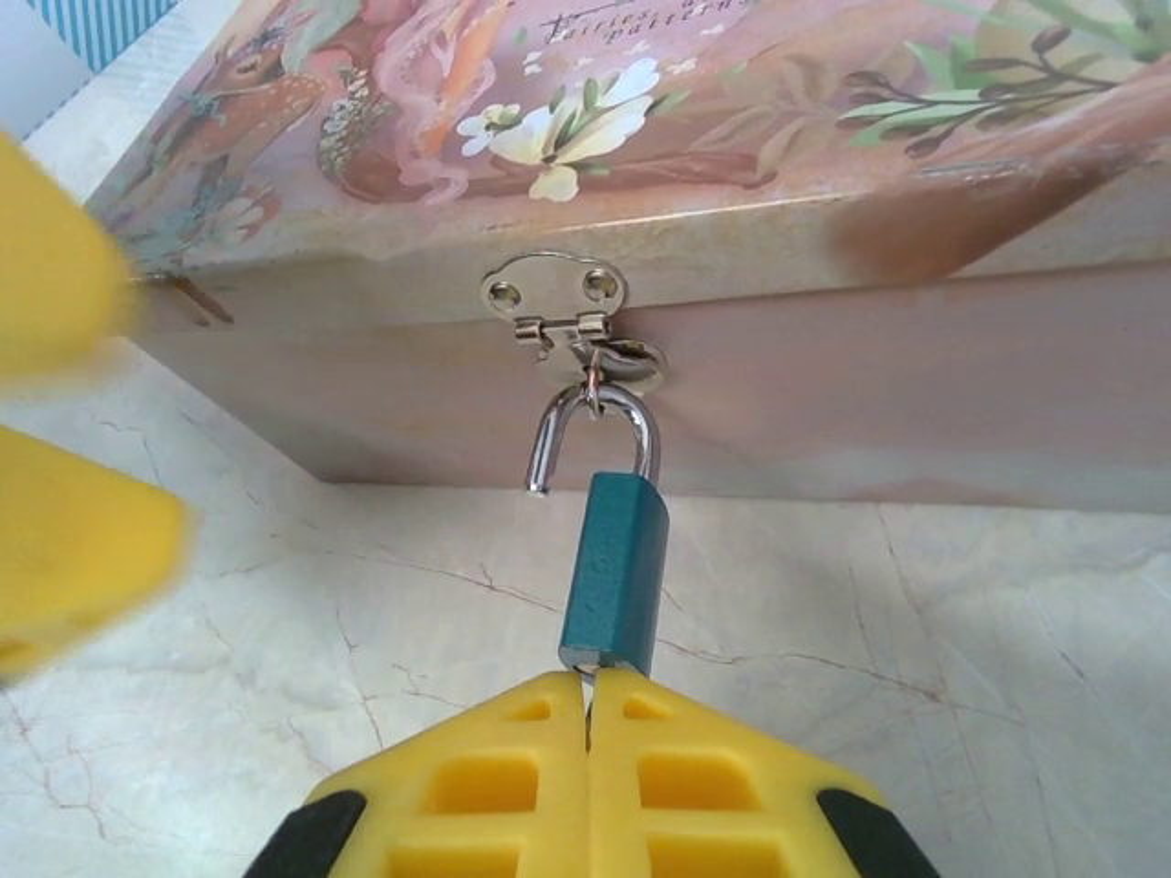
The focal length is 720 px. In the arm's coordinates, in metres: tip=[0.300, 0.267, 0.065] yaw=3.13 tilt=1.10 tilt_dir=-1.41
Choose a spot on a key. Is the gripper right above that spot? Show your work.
Key: at (590, 681)
Spot straight below the gripper: (686, 784)
Gap right in the image ≈ 0.002 m
Gap up in the image ≈ 0.002 m
Image right, in the arm's axes = (cos(yaw), sin(yaw)) = (cos(3.13), sin(3.13)) = (-1.000, 0.012)
Image up, in the arm's axes = (-sin(yaw), cos(yaw)) = (-0.012, -1.000)
Move = gap right * image right + gap up * image up = 0.002 * (-1.000, 0.012) + 0.002 * (-0.012, -1.000) = (-0.002, -0.002) m
Target = tip + move = (0.300, 0.267) + (-0.002, -0.002) = (0.298, 0.265) m
Length of the move = sqrt((-0.002)^2 + (-0.002)^2) = 0.003 m
Lined up (within 0.02 m)? 0.003 < 0.02, so yes
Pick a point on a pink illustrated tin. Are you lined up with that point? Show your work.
Pink illustrated tin: at (732, 110)
Spot straight below the gripper: (686, 784)
Gap right in the image ≈ 0.033 m
Gap up in the image ≈ 0.069 m
Image right, in the arm's axes = (cos(yaw), sin(yaw)) = (cos(3.13), sin(3.13)) = (-1.000, 0.012)
Image up, in the arm's axes = (-sin(yaw), cos(yaw)) = (-0.012, -1.000)
Move = gap right * image right + gap up * image up = 0.033 * (-1.000, 0.012) + 0.069 * (-0.012, -1.000) = (-0.034, -0.069) m
Target = tip + move = (0.300, 0.267) + (-0.034, -0.069) = (0.266, 0.198) m
Length of the move = sqrt((-0.034)^2 + (-0.069)^2) = 0.077 m
Lined up (within 0.02 m)? 0.077 >= 0.02, so no
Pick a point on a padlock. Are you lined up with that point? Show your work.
Padlock: at (613, 556)
Spot straight below the gripper: (686, 784)
Gap right in the image ≈ 0.007 m, ignoring height (the point only appears left of the landing spot because of the viewpoint)
Gap up in the image ≈ 0.016 m
Image right, in the arm's axes = (cos(yaw), sin(yaw)) = (cos(3.13), sin(3.13)) = (-1.000, 0.012)
Image up, in the arm's axes = (-sin(yaw), cos(yaw)) = (-0.012, -1.000)
Move = gap right * image right + gap up * image up = 0.007 * (-1.000, 0.012) + 0.016 * (-0.012, -1.000) = (-0.007, -0.016) m
Target = tip + move = (0.300, 0.267) + (-0.007, -0.016) = (0.293, 0.251) m
Length of the move = sqrt((-0.007)^2 + (-0.016)^2) = 0.017 m
Lined up (within 0.02 m)? 0.017 < 0.02, so yes
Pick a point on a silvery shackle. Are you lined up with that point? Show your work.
Silvery shackle: at (648, 447)
Spot straight below the gripper: (686, 784)
Gap right in the image ≈ 0.011 m, ignoring height (the point only appears left of the landing spot because of the viewpoint)
Gap up in the image ≈ 0.041 m
Image right, in the arm's axes = (cos(yaw), sin(yaw)) = (cos(3.13), sin(3.13)) = (-1.000, 0.012)
Image up, in the arm's axes = (-sin(yaw), cos(yaw)) = (-0.012, -1.000)
Move = gap right * image right + gap up * image up = 0.011 * (-1.000, 0.012) + 0.041 * (-0.012, -1.000) = (-0.011, -0.041) m
Target = tip + move = (0.300, 0.267) + (-0.011, -0.041) = (0.289, 0.226) m
Length of the move = sqrt((-0.011)^2 + (-0.041)^2) = 0.042 m
Lined up (within 0.02 m)? 0.042 >= 0.02, so no
